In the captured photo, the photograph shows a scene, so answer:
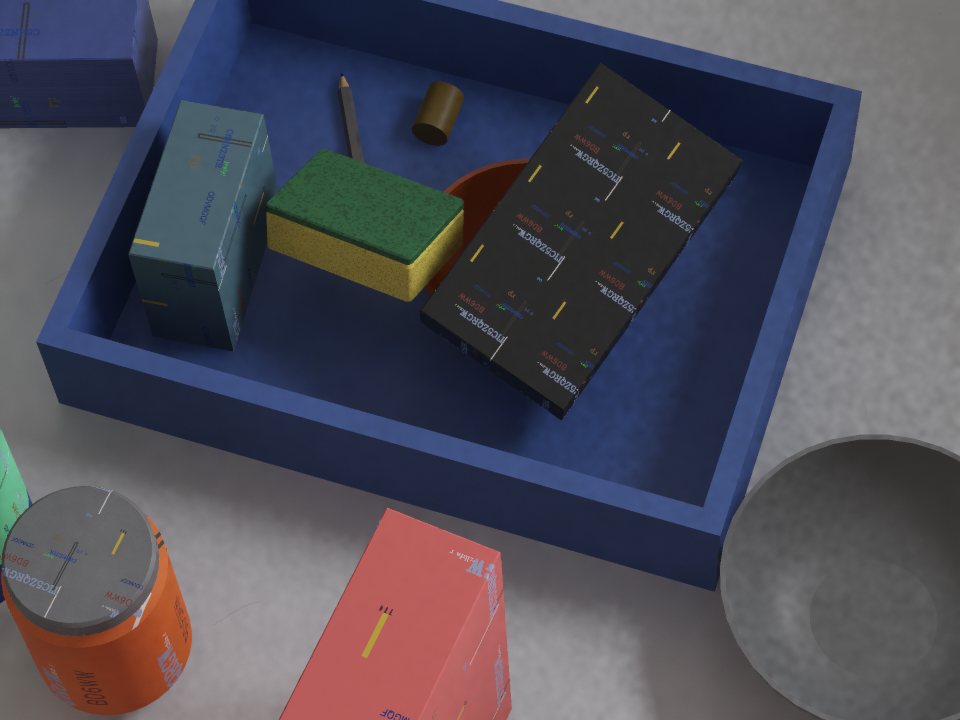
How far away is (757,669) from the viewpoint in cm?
142.8

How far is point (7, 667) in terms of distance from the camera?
1.507 m

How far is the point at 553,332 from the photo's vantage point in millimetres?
1507

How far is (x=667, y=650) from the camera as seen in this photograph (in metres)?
1.497

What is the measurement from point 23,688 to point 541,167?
411 millimetres

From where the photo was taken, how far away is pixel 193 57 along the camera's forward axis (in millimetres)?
1611

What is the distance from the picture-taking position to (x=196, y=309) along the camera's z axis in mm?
1556

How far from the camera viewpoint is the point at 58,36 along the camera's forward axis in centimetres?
161.9

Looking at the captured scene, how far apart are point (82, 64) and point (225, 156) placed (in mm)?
131

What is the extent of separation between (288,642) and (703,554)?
237mm

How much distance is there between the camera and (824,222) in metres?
1.569

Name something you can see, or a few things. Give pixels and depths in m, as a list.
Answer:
- box (205, 225): 1.523 m
- sponge (365, 224): 1.531 m

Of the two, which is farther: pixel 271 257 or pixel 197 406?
pixel 271 257

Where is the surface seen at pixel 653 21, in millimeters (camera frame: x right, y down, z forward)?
(109, -213, 1700)

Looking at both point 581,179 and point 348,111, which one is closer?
point 581,179

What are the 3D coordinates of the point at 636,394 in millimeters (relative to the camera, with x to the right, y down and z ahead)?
(91, 20, 1571)

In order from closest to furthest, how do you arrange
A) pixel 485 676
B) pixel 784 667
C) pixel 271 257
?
pixel 485 676 < pixel 784 667 < pixel 271 257

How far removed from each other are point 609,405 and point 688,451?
54mm
